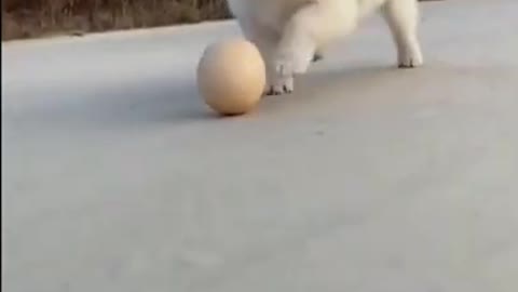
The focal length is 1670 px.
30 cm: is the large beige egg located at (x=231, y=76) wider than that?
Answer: no
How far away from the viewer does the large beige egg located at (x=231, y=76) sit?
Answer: 305.4 cm
